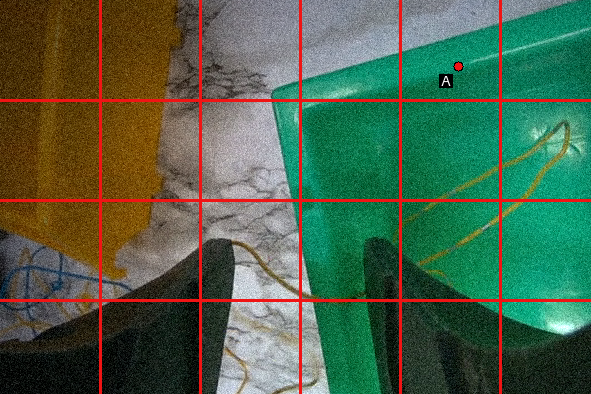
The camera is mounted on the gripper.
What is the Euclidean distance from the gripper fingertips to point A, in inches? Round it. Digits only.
3
